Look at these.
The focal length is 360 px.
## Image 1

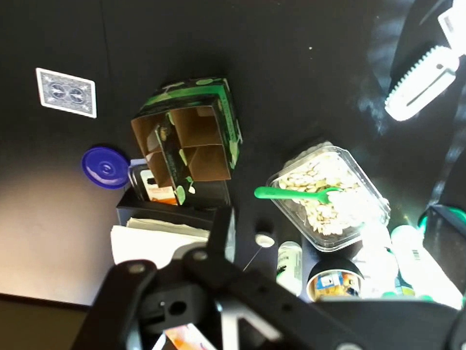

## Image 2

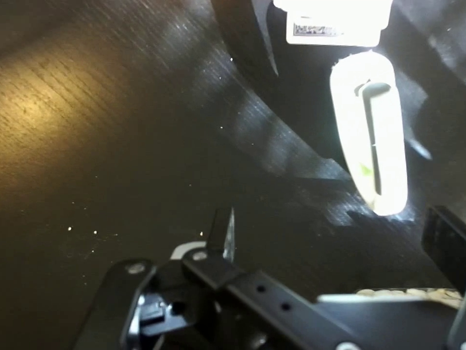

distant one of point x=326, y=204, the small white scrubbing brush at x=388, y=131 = point x=326, y=204
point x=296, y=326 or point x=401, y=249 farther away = point x=401, y=249
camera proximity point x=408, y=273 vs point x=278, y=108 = point x=278, y=108
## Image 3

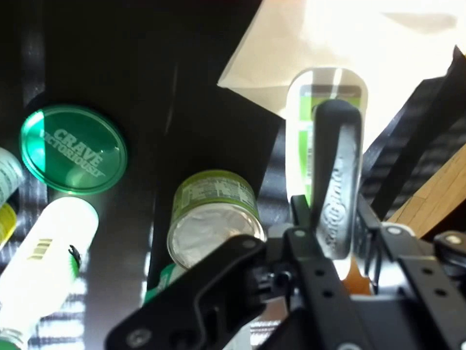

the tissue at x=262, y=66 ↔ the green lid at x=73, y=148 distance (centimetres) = 18
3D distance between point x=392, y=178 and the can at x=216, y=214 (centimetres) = 55
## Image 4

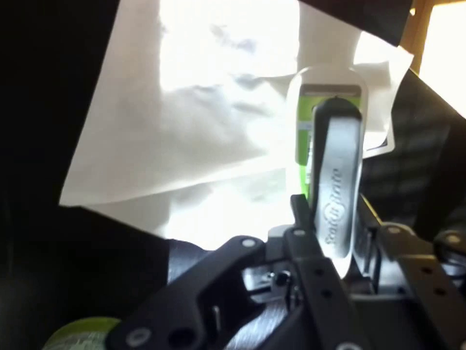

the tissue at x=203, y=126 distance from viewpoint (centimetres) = 22
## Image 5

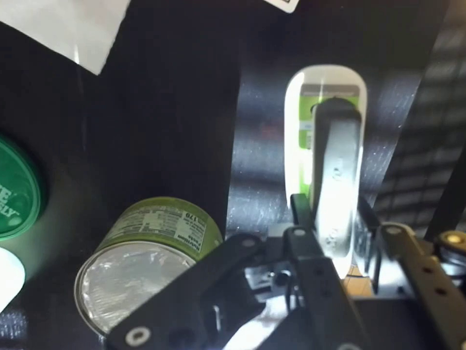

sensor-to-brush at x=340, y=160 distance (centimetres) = 14
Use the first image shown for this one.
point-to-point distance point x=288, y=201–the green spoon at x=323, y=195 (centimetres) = 6
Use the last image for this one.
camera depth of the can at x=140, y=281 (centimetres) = 22
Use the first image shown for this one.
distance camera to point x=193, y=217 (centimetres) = 65
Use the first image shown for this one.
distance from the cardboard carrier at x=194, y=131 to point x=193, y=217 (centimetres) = 21
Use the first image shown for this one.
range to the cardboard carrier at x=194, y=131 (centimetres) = 49
